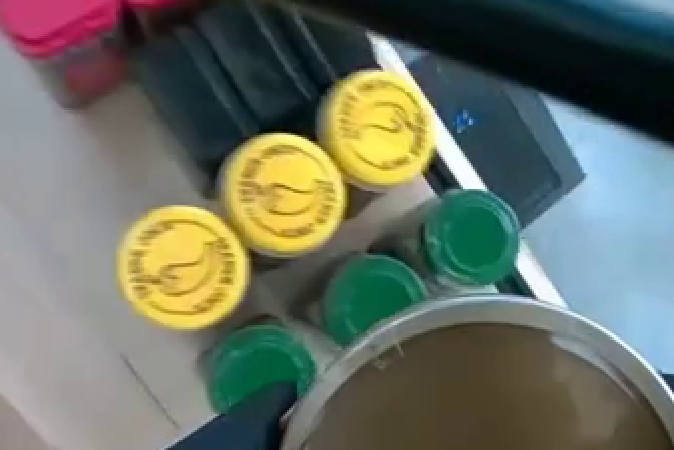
The gap between the jaw tips and the green-lidded jars @ (420, 258) is about 0.187 m.
